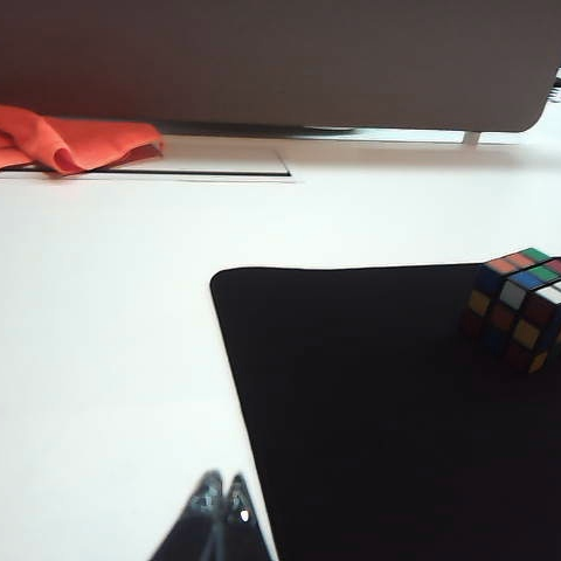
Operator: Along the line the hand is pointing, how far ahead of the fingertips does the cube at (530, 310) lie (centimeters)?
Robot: 22 cm in the pointing direction.
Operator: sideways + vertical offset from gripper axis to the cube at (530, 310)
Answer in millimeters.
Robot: The gripper should go 168 mm to the right and 100 mm down.
